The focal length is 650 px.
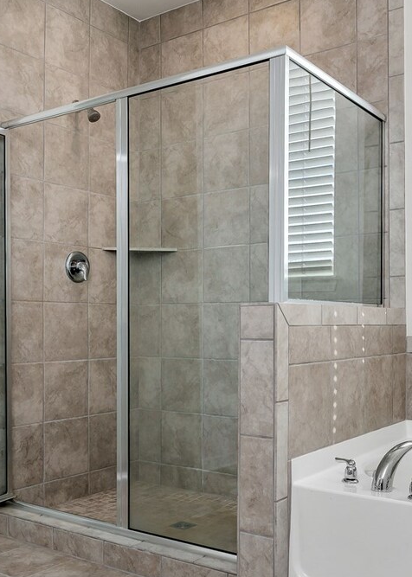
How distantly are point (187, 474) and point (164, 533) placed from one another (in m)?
0.24

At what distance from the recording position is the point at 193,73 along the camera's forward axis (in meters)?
2.30

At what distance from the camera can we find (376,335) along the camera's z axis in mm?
2511

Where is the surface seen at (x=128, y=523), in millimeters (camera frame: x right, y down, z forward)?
(-290, 882, 2447)

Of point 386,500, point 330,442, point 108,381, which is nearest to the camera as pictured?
point 386,500

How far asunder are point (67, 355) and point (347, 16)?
1.98 m

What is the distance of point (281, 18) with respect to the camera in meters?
3.18

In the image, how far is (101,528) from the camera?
2518 millimetres

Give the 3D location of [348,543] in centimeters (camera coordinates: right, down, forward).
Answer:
(41, 73, 186)

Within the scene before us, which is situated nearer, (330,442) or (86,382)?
(330,442)

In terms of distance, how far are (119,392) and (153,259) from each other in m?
0.53

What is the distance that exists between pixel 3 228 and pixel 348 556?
1.97 meters

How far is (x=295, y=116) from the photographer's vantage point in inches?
85.1

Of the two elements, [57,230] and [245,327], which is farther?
[57,230]

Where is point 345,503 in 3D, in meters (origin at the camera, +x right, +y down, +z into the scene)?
(0.40, 0.62, 1.87)

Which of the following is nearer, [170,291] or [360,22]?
[170,291]

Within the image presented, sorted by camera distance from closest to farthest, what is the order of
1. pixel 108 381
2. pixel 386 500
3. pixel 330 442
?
pixel 386 500 < pixel 330 442 < pixel 108 381

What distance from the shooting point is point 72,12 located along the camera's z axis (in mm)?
3355

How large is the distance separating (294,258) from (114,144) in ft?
2.94

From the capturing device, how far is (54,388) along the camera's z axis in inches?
115

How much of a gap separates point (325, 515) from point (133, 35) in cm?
290

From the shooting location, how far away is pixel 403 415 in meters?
2.74

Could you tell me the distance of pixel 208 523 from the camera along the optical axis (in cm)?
226
